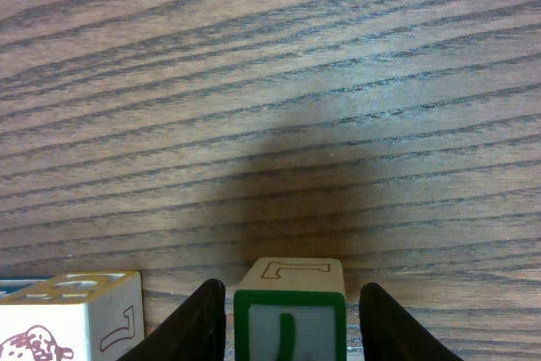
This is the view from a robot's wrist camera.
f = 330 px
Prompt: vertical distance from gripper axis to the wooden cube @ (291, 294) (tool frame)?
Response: Up 1.5 centimeters.

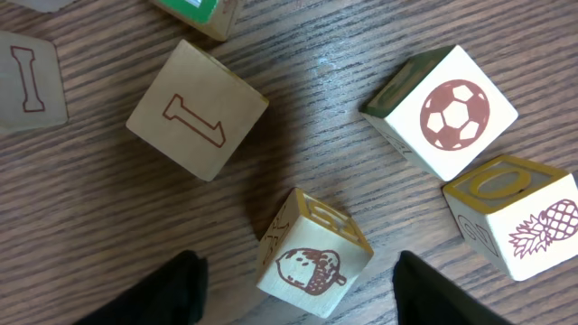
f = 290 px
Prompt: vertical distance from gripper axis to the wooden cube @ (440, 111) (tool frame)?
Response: Up 4.8 centimeters.

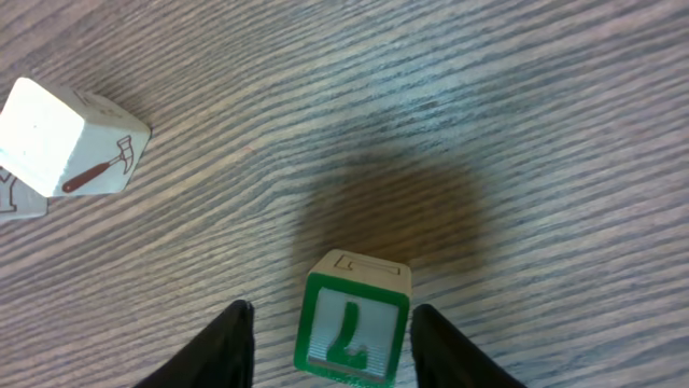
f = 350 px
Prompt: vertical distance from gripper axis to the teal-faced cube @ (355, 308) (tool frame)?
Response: Up 0.4 centimeters.

